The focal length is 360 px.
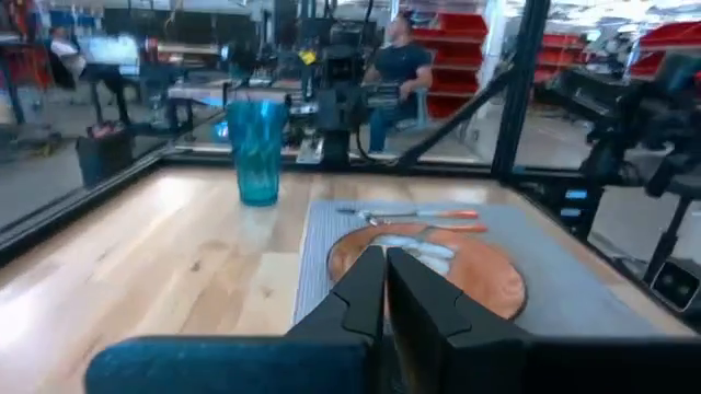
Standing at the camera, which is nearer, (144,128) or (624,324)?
(624,324)

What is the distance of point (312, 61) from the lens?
56.0 centimetres

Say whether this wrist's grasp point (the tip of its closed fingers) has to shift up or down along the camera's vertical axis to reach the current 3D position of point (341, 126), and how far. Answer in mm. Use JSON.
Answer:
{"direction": "up", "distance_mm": 135}

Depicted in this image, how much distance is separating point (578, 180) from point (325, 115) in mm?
588

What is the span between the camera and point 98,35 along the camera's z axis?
372.6 cm

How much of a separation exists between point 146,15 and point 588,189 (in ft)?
14.42

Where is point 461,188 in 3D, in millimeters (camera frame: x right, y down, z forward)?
(219, -24, 715)

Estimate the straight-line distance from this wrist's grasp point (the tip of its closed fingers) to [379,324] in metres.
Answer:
0.05

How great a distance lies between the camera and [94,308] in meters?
0.34

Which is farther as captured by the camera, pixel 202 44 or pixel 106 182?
pixel 202 44

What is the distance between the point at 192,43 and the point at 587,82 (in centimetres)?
400.6

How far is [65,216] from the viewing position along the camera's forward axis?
492 millimetres

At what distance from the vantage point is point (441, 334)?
2.37 inches

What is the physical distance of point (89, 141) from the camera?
284.5 cm

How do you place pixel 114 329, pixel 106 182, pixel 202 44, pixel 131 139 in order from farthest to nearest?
pixel 202 44 > pixel 131 139 > pixel 106 182 > pixel 114 329

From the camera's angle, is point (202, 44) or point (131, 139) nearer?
point (131, 139)

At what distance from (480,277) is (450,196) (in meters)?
0.28

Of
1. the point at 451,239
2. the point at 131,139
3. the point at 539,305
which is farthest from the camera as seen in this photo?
the point at 131,139

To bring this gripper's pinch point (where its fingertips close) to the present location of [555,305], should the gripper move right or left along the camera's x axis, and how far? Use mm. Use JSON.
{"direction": "right", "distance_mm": 206}

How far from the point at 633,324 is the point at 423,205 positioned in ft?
1.09

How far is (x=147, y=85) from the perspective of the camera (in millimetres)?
3920

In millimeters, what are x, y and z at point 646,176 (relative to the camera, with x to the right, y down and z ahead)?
(640, -52, 764)

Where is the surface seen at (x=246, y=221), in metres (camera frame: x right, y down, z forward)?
(-0.159, 0.031, 0.532)

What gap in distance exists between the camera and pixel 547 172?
782 millimetres

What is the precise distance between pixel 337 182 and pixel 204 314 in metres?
0.42

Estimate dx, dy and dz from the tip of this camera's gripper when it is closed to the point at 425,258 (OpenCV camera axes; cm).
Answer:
(8.2, 5.5, 34.1)

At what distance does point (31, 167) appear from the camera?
3.40m
